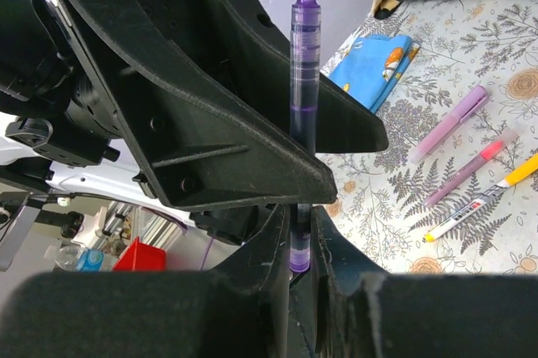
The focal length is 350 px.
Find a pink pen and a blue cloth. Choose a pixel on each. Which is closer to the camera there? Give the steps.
Pink pen: pixel (475, 99), depth ≈ 39.9 cm
Blue cloth: pixel (372, 66), depth ≈ 56.0 cm
Comparison: 39.9 < 56.0
Answer: pink pen
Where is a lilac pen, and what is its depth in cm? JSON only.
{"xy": [306, 18], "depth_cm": 10.6}
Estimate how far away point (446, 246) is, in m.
0.368
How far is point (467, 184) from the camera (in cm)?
38.1
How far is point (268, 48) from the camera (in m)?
0.153
